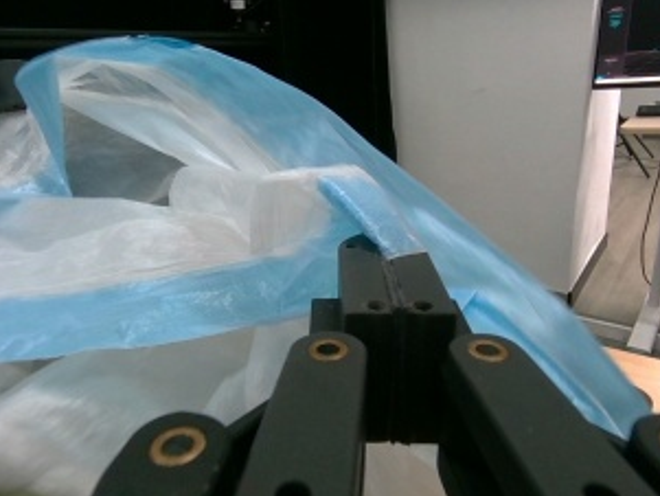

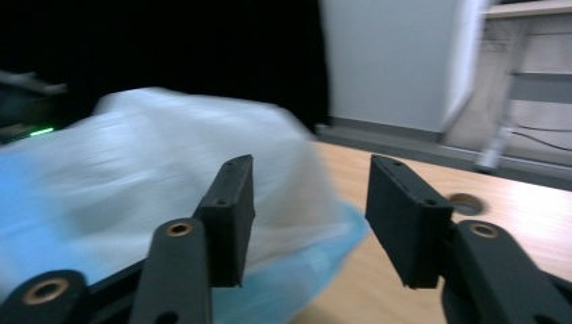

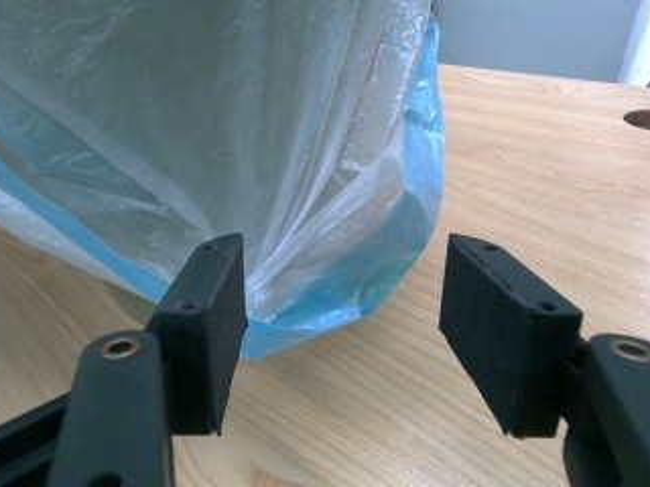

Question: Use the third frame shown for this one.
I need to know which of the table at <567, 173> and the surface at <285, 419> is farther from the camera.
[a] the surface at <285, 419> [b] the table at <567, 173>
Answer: [b] the table at <567, 173>

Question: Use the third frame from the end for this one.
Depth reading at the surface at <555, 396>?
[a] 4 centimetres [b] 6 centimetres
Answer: [b] 6 centimetres

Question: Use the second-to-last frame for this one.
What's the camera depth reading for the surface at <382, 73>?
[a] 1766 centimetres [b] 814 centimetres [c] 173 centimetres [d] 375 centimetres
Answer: [c] 173 centimetres

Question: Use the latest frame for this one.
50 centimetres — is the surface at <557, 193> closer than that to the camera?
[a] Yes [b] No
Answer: [a] Yes

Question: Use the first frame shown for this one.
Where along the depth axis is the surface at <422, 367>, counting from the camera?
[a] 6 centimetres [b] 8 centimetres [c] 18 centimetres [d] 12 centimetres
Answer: [b] 8 centimetres

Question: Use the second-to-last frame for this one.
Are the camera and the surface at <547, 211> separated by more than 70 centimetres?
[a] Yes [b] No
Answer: [b] No

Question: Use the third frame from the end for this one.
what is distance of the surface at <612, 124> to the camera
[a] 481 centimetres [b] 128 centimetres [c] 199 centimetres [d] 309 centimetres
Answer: [c] 199 centimetres

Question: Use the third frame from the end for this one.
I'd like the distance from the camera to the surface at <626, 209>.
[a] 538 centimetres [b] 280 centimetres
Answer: [b] 280 centimetres

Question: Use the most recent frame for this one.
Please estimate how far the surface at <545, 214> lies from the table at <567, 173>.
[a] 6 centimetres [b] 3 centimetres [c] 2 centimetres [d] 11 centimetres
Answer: [a] 6 centimetres

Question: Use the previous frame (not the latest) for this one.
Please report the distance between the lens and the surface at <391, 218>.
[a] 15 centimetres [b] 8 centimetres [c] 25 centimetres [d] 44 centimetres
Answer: [b] 8 centimetres

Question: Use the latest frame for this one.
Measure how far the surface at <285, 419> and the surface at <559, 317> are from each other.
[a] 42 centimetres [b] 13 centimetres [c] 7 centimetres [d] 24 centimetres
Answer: [b] 13 centimetres

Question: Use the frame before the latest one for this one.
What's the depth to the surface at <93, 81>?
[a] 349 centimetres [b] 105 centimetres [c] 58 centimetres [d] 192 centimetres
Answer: [b] 105 centimetres

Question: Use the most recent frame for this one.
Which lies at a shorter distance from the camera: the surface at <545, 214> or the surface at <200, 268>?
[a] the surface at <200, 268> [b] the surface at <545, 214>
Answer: [a] the surface at <200, 268>

